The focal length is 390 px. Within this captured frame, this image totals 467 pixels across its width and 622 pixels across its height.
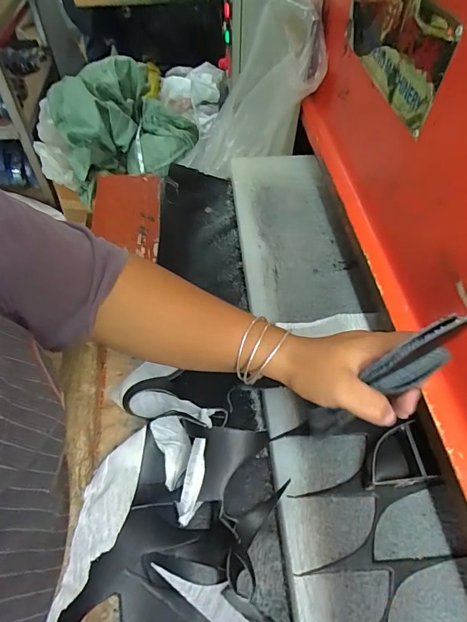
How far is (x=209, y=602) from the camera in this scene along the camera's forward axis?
0.37 metres

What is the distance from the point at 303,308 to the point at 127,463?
296 millimetres

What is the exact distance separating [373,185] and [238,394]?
1.097 feet

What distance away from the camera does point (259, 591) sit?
387 mm

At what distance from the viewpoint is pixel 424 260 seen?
42.2cm

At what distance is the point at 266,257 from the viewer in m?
0.59

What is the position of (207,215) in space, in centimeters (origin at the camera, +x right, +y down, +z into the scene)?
(-4.7, -16.9, 69.4)

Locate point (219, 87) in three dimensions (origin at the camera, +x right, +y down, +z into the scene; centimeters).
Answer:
(-4.9, -76.6, 135.1)

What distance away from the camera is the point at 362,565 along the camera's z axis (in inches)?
14.55

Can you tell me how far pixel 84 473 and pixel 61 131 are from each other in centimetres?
110.9

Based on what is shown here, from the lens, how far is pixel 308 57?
641 mm

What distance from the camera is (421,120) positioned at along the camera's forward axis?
0.41 m

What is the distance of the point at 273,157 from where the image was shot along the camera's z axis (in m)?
0.73

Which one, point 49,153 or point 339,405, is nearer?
point 339,405

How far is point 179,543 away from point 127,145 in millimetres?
1195

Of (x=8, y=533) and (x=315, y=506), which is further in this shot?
(x=315, y=506)

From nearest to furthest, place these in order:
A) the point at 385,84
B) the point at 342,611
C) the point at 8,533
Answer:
the point at 8,533
the point at 342,611
the point at 385,84

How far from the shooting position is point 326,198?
60.6cm

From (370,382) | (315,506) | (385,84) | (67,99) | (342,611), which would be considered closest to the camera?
(370,382)

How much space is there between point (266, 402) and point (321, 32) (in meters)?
0.56

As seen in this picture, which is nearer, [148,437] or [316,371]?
[316,371]

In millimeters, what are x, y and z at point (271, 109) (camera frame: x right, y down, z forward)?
(67, -353, 689)

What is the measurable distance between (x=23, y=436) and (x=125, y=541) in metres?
0.21
